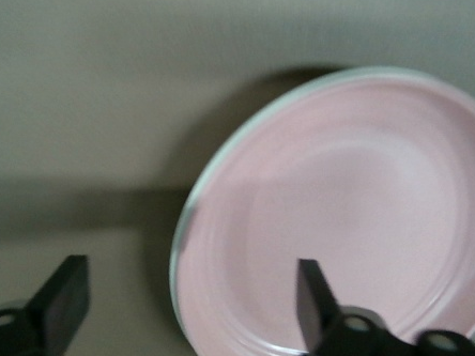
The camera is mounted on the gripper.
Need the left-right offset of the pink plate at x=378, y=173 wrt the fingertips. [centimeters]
right 9.8 cm
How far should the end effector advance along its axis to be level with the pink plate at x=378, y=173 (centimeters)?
6.5 cm
